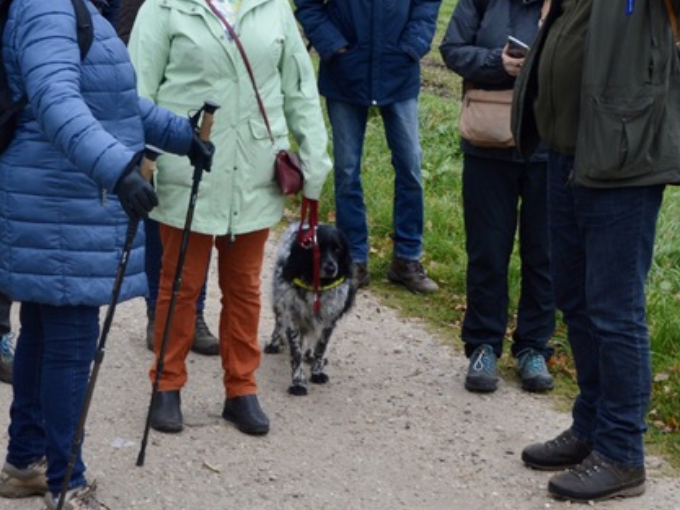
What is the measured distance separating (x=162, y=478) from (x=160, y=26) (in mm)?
1802

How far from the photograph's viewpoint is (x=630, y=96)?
500cm

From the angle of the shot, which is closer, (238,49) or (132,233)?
(132,233)

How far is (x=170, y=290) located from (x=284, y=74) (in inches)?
41.1

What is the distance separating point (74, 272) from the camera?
4.56 m

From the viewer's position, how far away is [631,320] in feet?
17.4

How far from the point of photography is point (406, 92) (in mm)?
7464

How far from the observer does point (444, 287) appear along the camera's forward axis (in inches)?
308

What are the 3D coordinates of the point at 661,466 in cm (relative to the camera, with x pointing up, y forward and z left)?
(-82, 573, -124)

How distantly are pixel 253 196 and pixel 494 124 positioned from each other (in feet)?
4.40

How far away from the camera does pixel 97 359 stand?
4658mm

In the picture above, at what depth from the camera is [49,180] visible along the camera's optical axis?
454 cm

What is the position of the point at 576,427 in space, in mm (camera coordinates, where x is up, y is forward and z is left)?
(-671, 5683, -915)

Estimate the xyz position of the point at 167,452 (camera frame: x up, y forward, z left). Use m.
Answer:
(-0.78, 5.47, 0.68)

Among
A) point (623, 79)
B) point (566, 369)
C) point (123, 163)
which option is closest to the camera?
point (123, 163)

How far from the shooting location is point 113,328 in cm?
695

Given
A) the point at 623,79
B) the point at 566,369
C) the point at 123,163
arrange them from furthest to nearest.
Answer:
the point at 566,369 > the point at 623,79 > the point at 123,163

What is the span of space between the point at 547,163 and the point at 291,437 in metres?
1.68

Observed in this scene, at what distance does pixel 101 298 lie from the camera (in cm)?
459

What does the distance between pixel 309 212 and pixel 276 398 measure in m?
0.84

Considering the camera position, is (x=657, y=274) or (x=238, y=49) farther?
(x=657, y=274)

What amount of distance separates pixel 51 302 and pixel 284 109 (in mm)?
1644
